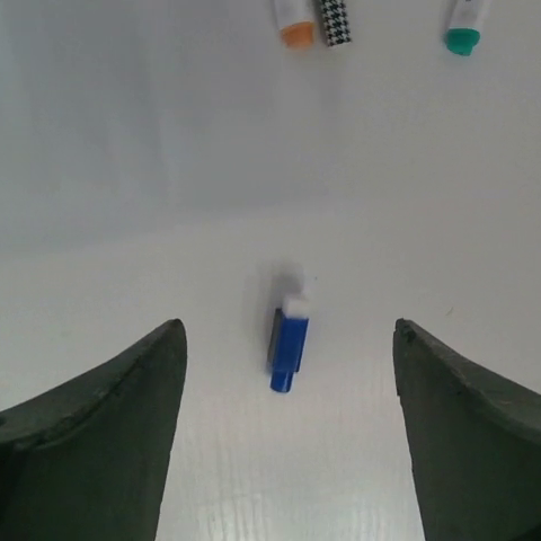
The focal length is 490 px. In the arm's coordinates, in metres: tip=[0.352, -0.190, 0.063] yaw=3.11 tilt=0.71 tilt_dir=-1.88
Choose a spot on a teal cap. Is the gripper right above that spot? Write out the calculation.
Teal cap: at (462, 38)
Where the gripper would land: (260, 289)
Gap right in the picture ≈ 0.080 m
Gap up in the picture ≈ 0.099 m
Picture right, in the arm's axes = (cos(yaw), sin(yaw)) = (cos(3.11), sin(3.11)) = (-1.000, 0.032)
Picture up, in the arm's axes = (-sin(yaw), cos(yaw)) = (-0.032, -1.000)
Move = gap right * picture right + gap up * picture up = 0.080 * (-1.000, 0.032) + 0.099 * (-0.032, -1.000) = (-0.083, -0.096) m
New position = tip + move = (0.352, -0.190) + (-0.083, -0.096) = (0.269, -0.286) m
Distance to move = sqrt((-0.083)^2 + (-0.096)^2) = 0.127 m
Lined up (within 0.02 m)? 0.127 >= 0.02, so no
